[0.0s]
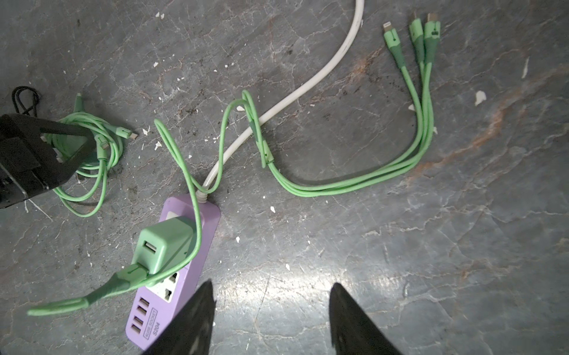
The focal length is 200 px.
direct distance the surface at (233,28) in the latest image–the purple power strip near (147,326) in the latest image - 30.9 centimeters
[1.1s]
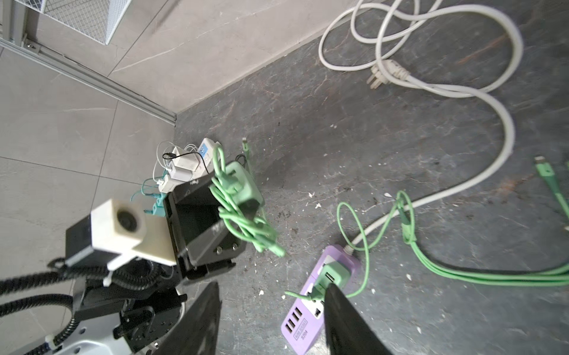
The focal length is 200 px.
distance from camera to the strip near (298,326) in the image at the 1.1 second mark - 30.6 centimeters
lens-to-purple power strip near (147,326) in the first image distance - 21.0 centimeters
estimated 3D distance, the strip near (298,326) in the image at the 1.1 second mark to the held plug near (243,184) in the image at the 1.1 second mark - 24.9 centimeters
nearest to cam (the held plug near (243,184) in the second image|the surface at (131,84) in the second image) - the held plug near (243,184) in the second image
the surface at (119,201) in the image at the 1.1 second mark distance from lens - 16.3 centimeters
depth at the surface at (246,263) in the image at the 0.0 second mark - 21.4 centimeters
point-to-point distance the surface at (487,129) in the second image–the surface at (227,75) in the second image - 59.7 centimeters
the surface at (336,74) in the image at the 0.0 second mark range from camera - 18.7 centimeters
